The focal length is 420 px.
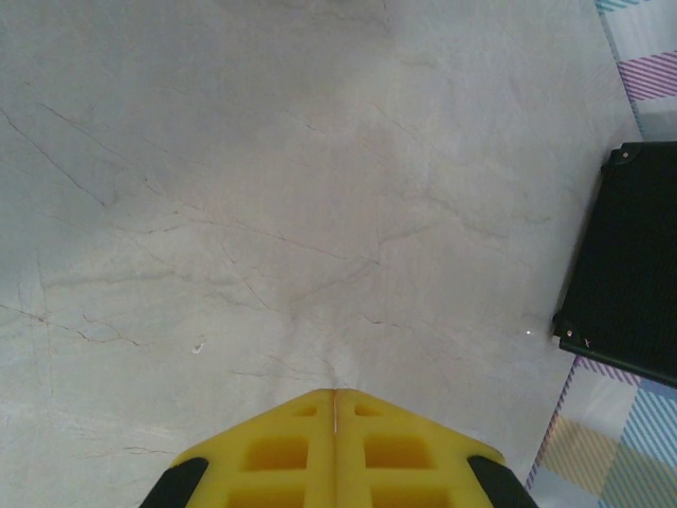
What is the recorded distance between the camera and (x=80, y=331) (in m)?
0.226

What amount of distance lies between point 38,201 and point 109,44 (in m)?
0.087

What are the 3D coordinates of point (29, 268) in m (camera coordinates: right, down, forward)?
(-0.153, 0.006, 0.207)

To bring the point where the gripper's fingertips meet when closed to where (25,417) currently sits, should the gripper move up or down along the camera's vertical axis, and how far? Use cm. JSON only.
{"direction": "down", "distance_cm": 5.1}

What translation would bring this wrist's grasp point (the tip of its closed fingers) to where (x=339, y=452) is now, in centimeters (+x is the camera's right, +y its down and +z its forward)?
(0.0, -0.5, -2.9)

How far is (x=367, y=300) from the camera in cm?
35.4

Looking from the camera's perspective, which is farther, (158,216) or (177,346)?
(177,346)

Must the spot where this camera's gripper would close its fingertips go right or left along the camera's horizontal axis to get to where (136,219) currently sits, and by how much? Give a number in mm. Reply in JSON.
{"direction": "left", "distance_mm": 111}

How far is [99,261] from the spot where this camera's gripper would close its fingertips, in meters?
0.188

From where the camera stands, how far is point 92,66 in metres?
0.208

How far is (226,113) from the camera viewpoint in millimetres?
254

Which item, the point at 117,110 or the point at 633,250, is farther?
the point at 633,250

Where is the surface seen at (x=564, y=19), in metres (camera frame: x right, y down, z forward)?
(0.261, -0.265, 0.462)

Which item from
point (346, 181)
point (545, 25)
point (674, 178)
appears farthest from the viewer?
point (674, 178)

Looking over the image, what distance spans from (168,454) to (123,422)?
4.1 centimetres

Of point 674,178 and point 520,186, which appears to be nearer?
point 520,186

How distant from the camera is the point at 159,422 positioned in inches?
10.31

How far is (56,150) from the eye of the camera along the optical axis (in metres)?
0.205

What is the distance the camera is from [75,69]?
0.204 m

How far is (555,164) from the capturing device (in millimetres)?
508

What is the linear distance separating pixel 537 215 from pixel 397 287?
0.802 ft

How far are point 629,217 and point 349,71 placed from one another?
0.447m

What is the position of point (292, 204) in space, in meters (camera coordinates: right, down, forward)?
(-0.028, -0.036, 0.293)

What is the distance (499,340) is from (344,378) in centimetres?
24.1

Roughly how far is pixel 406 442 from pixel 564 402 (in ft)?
2.470

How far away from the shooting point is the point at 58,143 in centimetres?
20.5

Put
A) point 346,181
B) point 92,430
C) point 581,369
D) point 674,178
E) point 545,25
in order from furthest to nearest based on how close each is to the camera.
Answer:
1. point 581,369
2. point 674,178
3. point 545,25
4. point 346,181
5. point 92,430
